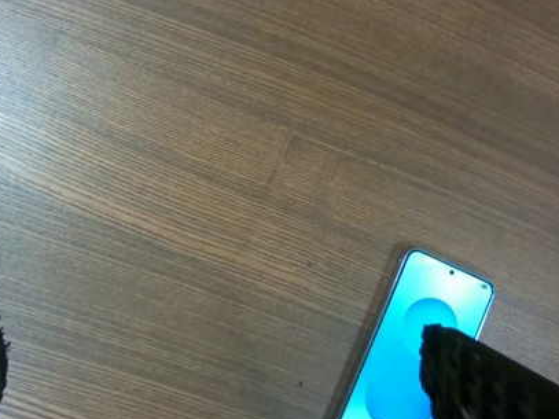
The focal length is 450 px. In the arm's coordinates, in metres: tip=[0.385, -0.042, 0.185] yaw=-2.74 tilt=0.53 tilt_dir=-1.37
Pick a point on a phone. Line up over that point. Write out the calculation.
Phone: at (438, 294)
Spot straight below the gripper: (185, 260)
Error right in the picture ≈ 0.174 m
Error up in the picture ≈ -0.022 m
Picture right, in the arm's axes = (cos(yaw), sin(yaw)) = (cos(-2.74), sin(-2.74)) = (-0.920, -0.391)
Picture up, in the arm's axes = (-sin(yaw), cos(yaw)) = (0.391, -0.920)
Move = error right × picture right + error up × picture up = 0.174 × (-0.920, -0.391) + (-0.022) × (0.391, -0.920) = (-0.169, -0.048) m
Target = tip + move = (0.385, -0.042) + (-0.169, -0.048) = (0.216, -0.090) m
Length of the move = √((-0.169)² + (-0.048)²) = 0.176 m
Lined up before the move (within 0.02 m)? 0.176 ≥ 0.02, so no
